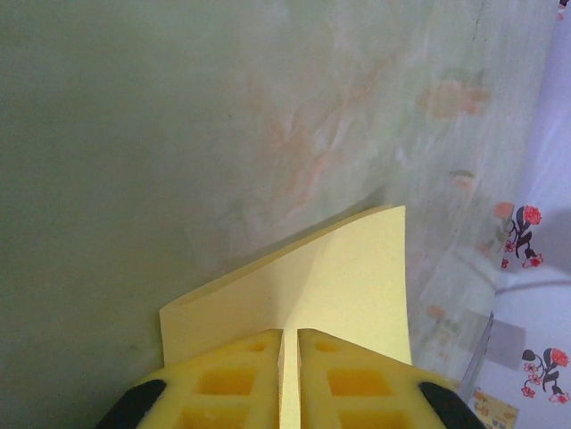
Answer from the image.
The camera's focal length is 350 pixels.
between the point at 480,44 and the point at 246,102 which is further from camera -> the point at 480,44
between the point at 421,231 and the point at 379,109 which is further from camera -> the point at 421,231
between the point at 163,284 and the point at 334,205 which is further from camera -> the point at 334,205
If you stretched a string from the point at 163,284 straight to the point at 421,231, how long would it be? No need to be exact. -> about 154 mm
Measure the straight-line distance from the point at 334,205 to the point at 480,44. No need to be exact. -> about 163 mm
